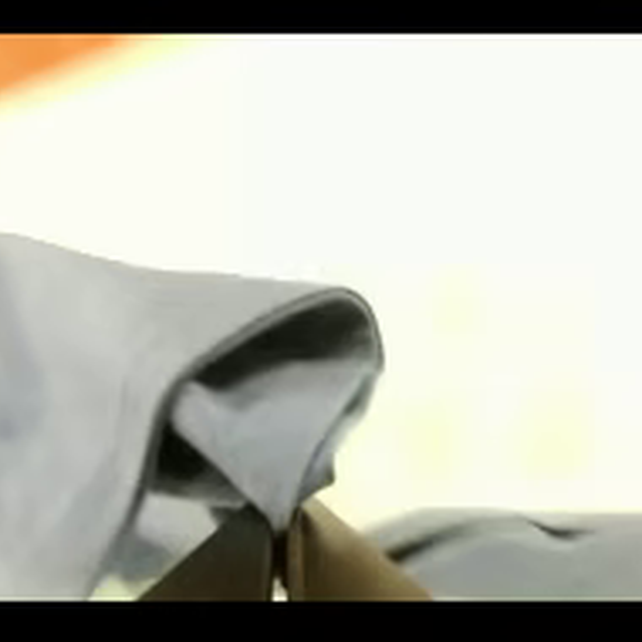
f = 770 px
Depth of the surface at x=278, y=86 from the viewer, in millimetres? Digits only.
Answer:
616
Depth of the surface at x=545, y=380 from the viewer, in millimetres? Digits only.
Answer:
465
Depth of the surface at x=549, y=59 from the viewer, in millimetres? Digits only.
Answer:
500
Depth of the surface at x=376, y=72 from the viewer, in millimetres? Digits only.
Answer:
570
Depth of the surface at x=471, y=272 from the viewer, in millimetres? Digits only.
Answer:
498
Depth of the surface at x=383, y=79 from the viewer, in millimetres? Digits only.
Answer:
566
